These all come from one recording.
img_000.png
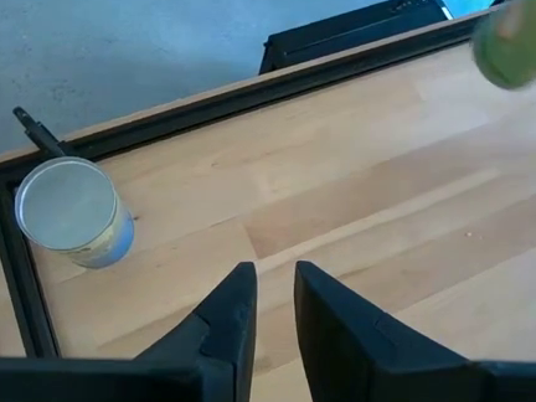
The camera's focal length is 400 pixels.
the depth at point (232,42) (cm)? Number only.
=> 141.8
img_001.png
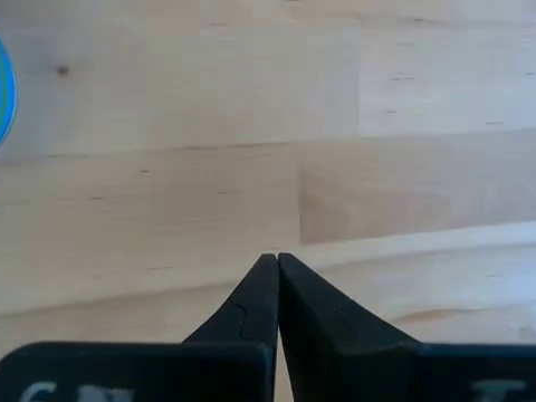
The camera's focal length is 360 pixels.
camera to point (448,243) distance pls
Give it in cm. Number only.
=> 18.9
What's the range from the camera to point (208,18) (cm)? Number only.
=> 14.1
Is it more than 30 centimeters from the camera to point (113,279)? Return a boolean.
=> false
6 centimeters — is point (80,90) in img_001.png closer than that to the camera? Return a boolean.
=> false
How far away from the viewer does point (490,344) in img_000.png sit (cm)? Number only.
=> 39.9
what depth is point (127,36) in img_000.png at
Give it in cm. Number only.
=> 134.9
